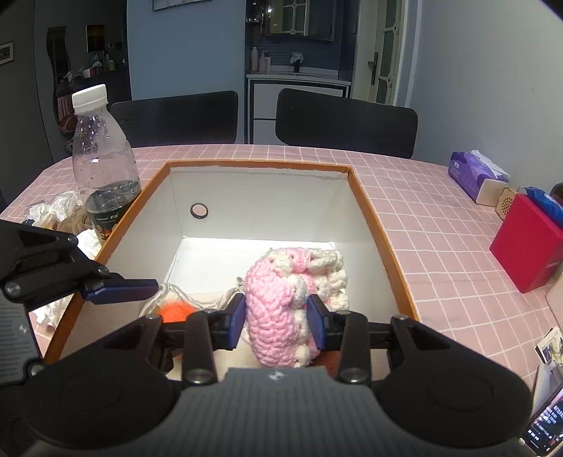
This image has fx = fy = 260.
front-most of the surface at column 221, row 243, the surface at column 227, row 154 = surface at column 221, row 243
true distance the surface at column 197, row 399 to the surface at column 65, row 321 (mm) = 124
more remote of the surface at column 197, row 399 and the surface at column 464, row 91 = surface at column 464, row 91
sensor-to-surface at column 451, row 188 distance (mm) = 509
dist the surface at column 451, row 188 to the surface at column 464, row 91 (mm) = 364
sensor-to-surface at column 65, row 321 distance (mm) = 111
